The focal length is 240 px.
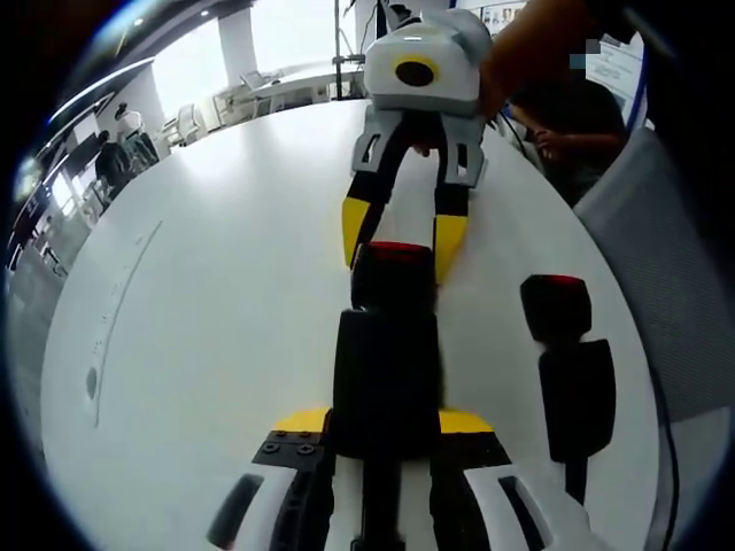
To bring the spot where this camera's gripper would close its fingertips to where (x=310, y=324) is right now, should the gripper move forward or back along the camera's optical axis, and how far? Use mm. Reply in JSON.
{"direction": "forward", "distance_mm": 38}

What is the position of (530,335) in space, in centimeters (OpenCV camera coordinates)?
(10.5, 3.0, 14.3)

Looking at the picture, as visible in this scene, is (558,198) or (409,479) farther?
(558,198)

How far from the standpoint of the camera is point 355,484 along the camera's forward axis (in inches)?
3.94

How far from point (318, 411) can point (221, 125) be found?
4501 mm

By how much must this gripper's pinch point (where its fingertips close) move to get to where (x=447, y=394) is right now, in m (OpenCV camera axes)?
(0.036, 0.000, 0.012)

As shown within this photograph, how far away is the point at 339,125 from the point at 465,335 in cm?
40.5

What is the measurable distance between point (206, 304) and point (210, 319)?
1.7cm

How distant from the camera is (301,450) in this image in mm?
68

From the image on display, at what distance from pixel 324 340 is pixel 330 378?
0.025 m

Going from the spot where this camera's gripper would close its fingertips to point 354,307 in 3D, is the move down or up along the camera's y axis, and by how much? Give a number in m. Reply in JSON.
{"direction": "up", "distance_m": 0.049}

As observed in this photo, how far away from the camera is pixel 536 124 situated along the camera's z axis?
0.646 meters

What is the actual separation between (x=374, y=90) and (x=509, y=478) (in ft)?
0.715

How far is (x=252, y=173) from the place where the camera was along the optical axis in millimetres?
274

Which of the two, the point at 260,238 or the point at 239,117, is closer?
the point at 260,238

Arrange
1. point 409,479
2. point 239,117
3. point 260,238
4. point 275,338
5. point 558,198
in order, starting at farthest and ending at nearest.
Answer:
point 239,117 > point 558,198 > point 260,238 > point 275,338 > point 409,479

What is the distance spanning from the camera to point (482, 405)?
0.400ft

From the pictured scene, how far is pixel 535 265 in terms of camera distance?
0.176 meters

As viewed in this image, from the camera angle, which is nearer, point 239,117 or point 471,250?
point 471,250

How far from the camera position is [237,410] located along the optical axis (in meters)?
0.122

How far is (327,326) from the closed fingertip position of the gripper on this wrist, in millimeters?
63

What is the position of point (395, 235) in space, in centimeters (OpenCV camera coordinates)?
(1.4, -4.6, 19.3)

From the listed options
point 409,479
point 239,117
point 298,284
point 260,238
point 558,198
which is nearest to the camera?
point 409,479

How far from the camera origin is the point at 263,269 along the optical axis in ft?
0.591

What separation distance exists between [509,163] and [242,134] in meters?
0.535

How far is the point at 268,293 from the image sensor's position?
0.549 feet

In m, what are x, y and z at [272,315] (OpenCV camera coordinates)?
(-0.074, 0.016, 0.158)
